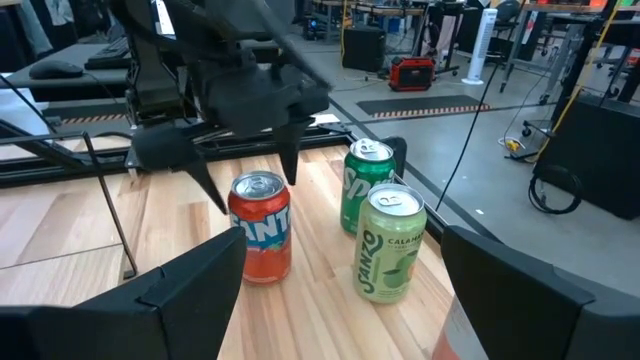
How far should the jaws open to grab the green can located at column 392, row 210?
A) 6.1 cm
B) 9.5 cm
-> A
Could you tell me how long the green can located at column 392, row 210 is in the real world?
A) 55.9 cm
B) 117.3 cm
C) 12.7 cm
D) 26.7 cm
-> C
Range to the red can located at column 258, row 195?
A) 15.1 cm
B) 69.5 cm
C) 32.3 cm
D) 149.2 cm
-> C
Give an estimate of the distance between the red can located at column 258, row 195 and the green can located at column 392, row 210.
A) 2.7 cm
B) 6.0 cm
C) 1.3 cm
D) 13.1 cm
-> D
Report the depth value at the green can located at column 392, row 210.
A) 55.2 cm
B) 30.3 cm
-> B
